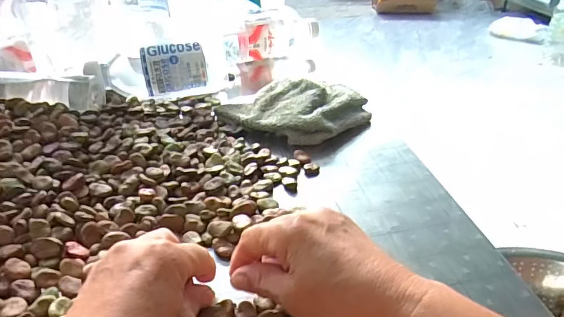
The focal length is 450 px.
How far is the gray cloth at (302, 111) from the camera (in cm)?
52.8
